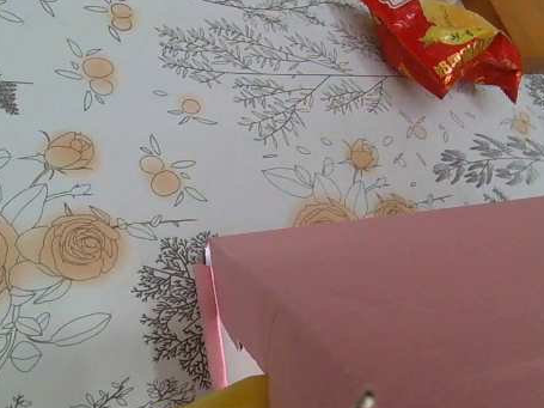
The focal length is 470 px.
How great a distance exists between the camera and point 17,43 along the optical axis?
0.645 feet

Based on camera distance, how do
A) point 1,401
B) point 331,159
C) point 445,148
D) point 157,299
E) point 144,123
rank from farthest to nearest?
point 445,148
point 331,159
point 144,123
point 157,299
point 1,401

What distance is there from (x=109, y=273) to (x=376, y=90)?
18.0 cm

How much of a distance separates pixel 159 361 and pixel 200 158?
0.09 m

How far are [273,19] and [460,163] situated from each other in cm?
13.4

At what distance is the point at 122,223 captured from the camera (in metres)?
0.18

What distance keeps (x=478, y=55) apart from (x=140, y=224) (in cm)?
20.4

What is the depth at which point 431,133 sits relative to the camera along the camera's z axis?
272 millimetres

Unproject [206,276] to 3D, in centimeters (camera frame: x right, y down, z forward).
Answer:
(-2.5, 2.8, 17.9)

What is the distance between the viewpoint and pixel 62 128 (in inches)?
7.39

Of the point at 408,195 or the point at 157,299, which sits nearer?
the point at 157,299

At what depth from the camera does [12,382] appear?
14.4cm

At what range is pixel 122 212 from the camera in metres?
0.18

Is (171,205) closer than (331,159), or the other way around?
(171,205)

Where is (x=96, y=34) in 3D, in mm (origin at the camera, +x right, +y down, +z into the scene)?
(-80, -77, 213)

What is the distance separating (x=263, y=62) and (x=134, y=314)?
0.475ft

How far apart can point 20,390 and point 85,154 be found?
0.296ft

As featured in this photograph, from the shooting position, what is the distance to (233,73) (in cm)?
23.5

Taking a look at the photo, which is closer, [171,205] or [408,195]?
[171,205]

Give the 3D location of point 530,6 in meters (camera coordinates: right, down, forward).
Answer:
(0.189, -0.144, 0.347)

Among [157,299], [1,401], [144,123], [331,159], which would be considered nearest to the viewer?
[1,401]

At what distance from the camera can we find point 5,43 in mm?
194

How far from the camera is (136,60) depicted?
21.6cm
